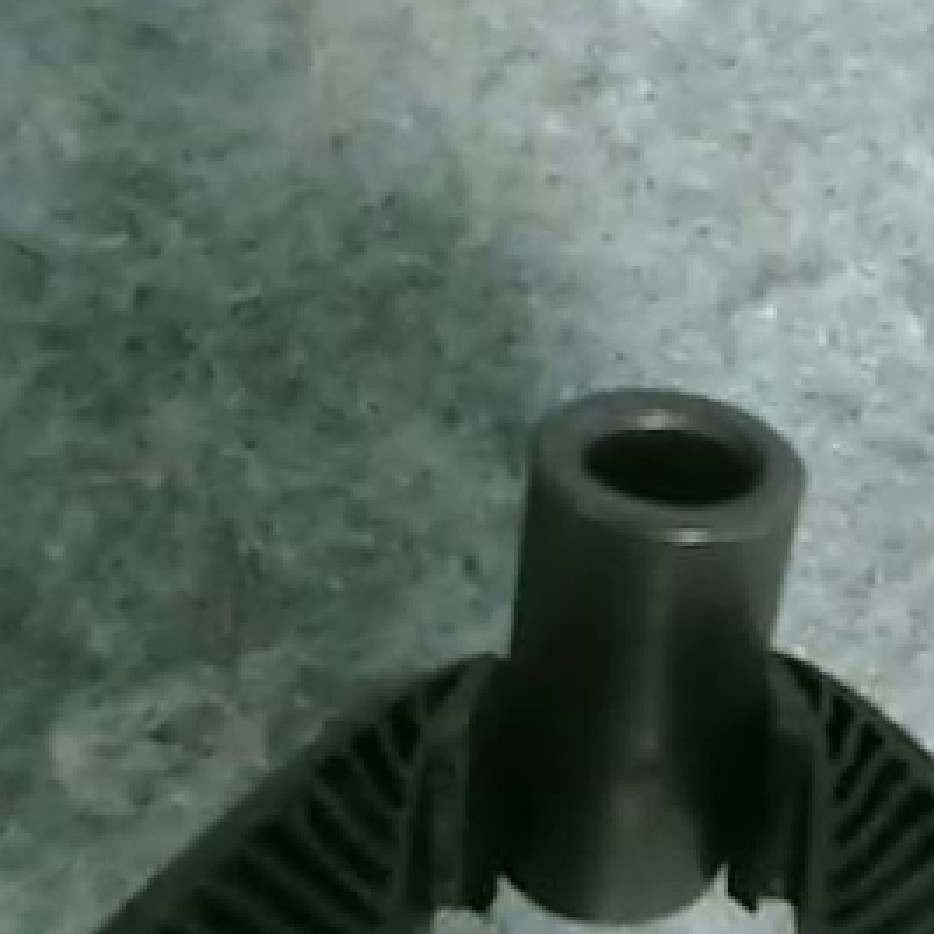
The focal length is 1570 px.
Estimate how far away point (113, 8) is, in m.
0.16
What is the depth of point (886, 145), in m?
0.17
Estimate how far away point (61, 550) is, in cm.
14.4
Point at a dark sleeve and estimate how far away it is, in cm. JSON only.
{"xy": [655, 617], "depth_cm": 10.8}
